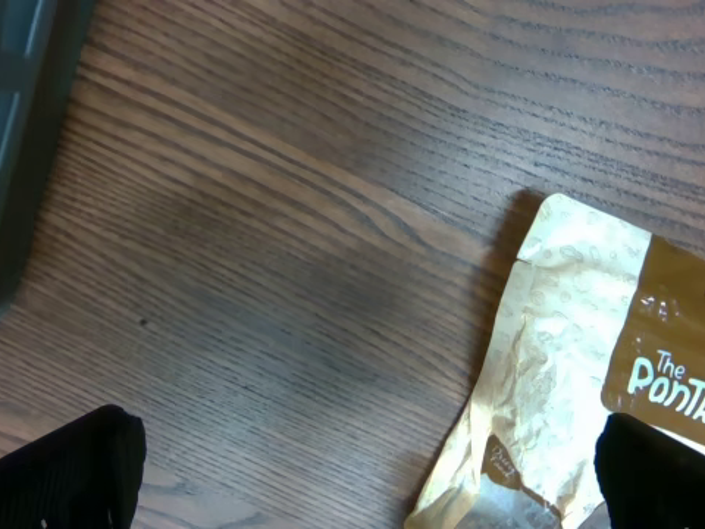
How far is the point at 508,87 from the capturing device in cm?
18.5

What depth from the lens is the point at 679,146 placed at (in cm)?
18.6

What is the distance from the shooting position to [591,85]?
18.4 centimetres

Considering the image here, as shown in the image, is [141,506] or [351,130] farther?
[141,506]

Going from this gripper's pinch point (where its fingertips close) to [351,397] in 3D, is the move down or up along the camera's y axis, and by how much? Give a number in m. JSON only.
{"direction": "down", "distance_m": 0.026}

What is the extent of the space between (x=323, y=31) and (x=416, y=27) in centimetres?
3.6

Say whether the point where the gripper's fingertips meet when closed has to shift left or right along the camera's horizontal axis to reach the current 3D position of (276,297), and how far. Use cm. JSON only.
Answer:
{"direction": "left", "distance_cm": 3.4}

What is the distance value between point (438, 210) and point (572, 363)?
7.7 cm

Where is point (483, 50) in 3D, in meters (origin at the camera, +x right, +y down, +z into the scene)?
(0.051, -0.083, 0.183)

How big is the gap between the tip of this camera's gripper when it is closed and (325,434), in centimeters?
13.2

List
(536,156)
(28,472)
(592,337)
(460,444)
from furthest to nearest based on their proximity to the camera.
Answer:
(460,444)
(536,156)
(592,337)
(28,472)

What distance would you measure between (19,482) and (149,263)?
0.149m

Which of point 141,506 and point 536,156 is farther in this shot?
point 141,506

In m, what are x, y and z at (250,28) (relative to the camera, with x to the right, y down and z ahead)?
(-0.040, -0.092, 0.186)

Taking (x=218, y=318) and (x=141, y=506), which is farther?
(x=141, y=506)

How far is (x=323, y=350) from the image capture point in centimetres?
21.1

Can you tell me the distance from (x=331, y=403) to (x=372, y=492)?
49mm

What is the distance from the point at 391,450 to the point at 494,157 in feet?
0.450

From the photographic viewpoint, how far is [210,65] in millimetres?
189

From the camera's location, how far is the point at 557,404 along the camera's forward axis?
0.557 ft

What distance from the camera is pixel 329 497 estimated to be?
22.5cm

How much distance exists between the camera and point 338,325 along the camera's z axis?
208 millimetres

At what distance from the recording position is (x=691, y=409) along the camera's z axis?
173mm

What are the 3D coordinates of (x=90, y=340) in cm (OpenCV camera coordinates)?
(-11.7, 3.4, 21.5)

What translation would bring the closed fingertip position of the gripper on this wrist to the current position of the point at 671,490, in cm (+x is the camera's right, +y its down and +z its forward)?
(4.8, 0.1, -2.3)

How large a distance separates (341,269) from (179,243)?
0.228ft

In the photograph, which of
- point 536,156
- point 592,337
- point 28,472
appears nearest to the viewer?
point 28,472
